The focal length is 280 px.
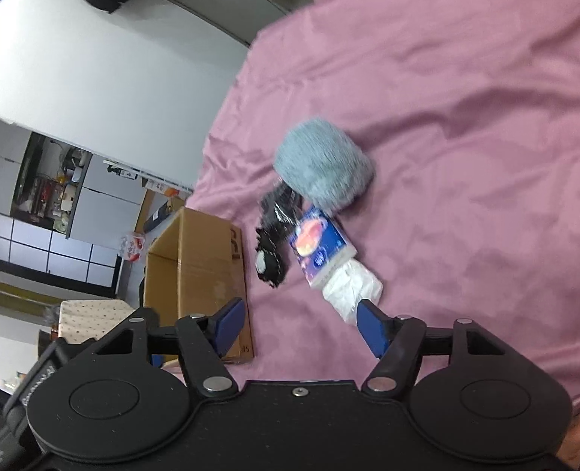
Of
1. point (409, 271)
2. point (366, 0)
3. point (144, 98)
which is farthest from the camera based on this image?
point (144, 98)

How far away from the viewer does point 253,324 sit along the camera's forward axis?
32.1 centimetres

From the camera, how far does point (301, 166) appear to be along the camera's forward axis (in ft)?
0.733

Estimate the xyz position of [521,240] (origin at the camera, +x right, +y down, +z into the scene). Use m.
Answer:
(0.151, 0.003, 0.136)

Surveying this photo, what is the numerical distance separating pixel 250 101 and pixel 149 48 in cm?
112.2

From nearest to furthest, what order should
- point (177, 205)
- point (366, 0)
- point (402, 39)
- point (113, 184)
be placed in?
point (402, 39), point (366, 0), point (177, 205), point (113, 184)

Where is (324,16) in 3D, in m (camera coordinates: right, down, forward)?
(0.054, -0.370, 0.361)

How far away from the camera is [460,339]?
70mm

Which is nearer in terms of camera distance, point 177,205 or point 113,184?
point 177,205

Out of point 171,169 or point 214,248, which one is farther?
point 171,169

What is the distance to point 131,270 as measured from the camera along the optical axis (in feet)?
8.070

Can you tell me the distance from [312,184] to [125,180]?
248.8 centimetres

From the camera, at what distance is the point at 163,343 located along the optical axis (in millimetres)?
82

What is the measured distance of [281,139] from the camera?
376 millimetres

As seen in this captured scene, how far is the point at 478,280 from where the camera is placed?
0.155 meters

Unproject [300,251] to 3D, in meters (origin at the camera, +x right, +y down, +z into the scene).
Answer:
(0.009, 0.015, 0.260)

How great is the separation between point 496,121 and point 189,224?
342 millimetres

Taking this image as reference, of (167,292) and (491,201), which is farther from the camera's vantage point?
(167,292)

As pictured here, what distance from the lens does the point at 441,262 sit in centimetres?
17.7

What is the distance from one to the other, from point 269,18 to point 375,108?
1.260 metres

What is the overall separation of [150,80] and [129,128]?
0.266 meters

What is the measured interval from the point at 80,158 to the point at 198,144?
4.783 ft

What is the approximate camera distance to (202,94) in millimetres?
1323
